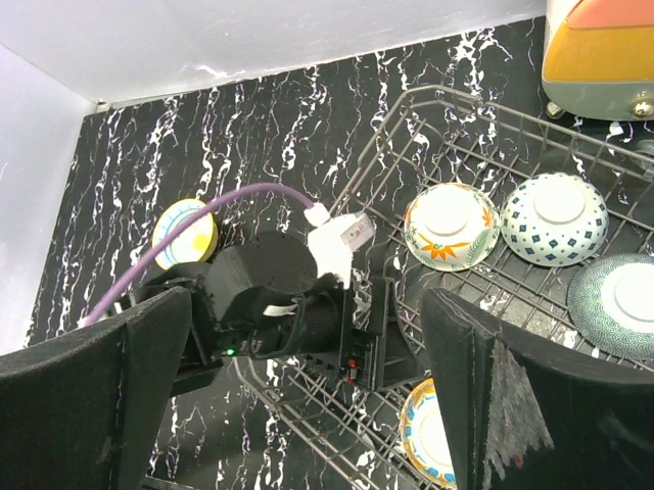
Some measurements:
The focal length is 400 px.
Depth order question: does the orange-leaf bowl at pixel (450, 228) come after the point at (63, 121) going away from the camera?
A) Yes B) No
=> B) No
From this vantage point, how far off is the point at (521, 197)?
A) 0.127 m B) 0.244 m C) 0.892 m D) 0.466 m
=> D) 0.466 m
How far away from the viewer does the grey-green bowl at pixel (615, 298) sit?
A) 0.053 m B) 0.104 m C) 0.398 m D) 0.204 m
=> C) 0.398 m
Let me know how far beyond the point at (552, 178) the point at (326, 172) sits along the viewing direction.
A) 0.380 m B) 0.544 m C) 0.186 m D) 0.266 m
=> C) 0.186 m
Where along the depth axis is the blue-dotted bowl at pixel (557, 216), counting from the camera?
A) 0.838 m B) 1.618 m C) 0.434 m D) 3.124 m
=> C) 0.434 m
How far away does the point at (390, 189) sit from the point where this was shot?
A) 0.591 m B) 0.127 m C) 0.274 m D) 1.276 m
=> A) 0.591 m
